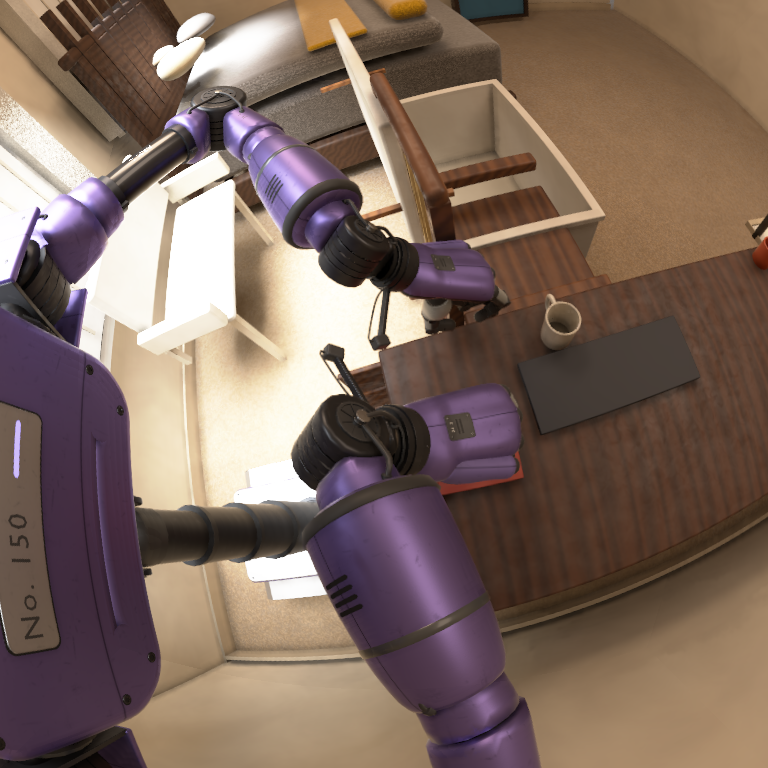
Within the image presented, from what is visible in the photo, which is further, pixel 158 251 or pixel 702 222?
pixel 702 222

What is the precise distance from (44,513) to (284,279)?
6.133 feet

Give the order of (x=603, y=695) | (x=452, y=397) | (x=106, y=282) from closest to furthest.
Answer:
(x=452, y=397) < (x=603, y=695) < (x=106, y=282)

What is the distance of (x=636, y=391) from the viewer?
2.325ft

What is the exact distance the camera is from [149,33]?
56.12 inches

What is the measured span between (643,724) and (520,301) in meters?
1.041

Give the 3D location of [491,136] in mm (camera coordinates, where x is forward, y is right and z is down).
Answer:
(1805, 598, -1376)

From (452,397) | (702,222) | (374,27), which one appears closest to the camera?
(452,397)

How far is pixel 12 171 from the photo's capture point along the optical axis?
79.9 centimetres

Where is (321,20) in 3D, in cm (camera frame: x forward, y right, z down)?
(143.5, -33.8, -196.9)

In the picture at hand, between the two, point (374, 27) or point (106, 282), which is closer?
point (106, 282)

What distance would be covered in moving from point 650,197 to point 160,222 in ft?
8.425

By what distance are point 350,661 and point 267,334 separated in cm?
159.0

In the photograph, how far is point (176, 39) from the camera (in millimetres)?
1774

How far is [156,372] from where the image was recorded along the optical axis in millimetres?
1668

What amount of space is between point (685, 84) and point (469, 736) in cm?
410.0

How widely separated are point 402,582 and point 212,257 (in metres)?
1.582

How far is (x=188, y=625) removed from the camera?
4.257 ft

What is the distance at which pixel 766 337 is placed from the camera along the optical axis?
65.8cm

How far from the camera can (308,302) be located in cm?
193.3

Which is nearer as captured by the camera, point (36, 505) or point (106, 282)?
point (36, 505)

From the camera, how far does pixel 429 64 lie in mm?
1512

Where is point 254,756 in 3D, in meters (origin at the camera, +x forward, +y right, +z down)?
(0.604, -0.318, 0.916)
